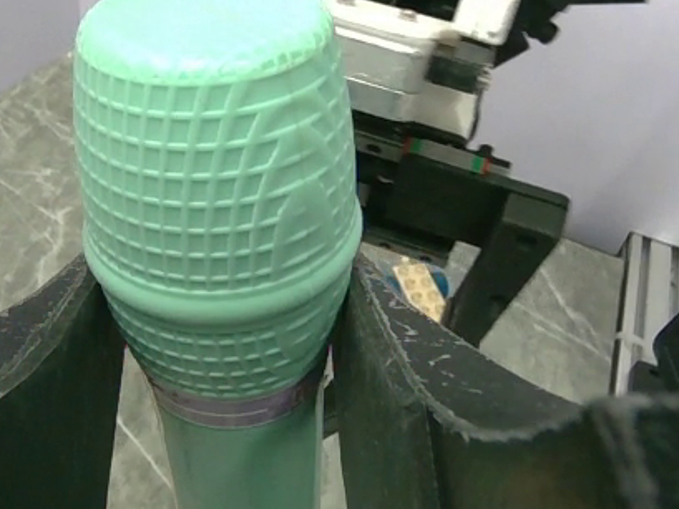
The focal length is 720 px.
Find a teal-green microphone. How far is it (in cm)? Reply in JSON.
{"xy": [211, 105], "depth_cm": 8.8}
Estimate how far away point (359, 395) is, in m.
0.110
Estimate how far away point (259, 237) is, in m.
0.098
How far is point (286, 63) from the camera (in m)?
0.090
